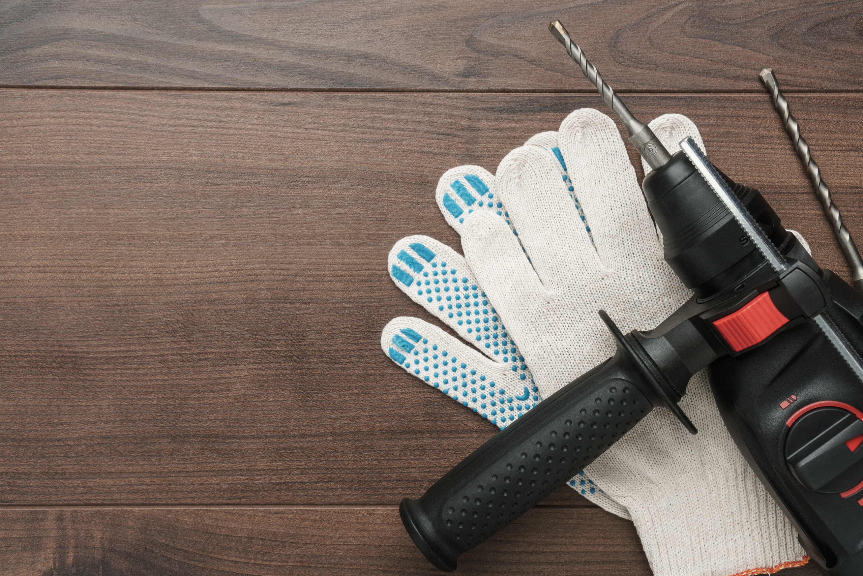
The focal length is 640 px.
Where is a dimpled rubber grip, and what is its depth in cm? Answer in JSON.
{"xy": [526, 461], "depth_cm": 28.0}
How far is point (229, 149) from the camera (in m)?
0.343
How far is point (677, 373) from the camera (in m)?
0.276
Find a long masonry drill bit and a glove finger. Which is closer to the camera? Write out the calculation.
Long masonry drill bit: pixel (615, 102), depth ≈ 29.3 cm
Glove finger: pixel (608, 190), depth ≈ 32.5 cm
Comparison: 29.3 < 32.5
Closer: long masonry drill bit
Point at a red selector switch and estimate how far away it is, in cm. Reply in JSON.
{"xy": [751, 323], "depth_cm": 25.8}
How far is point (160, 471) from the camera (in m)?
0.331
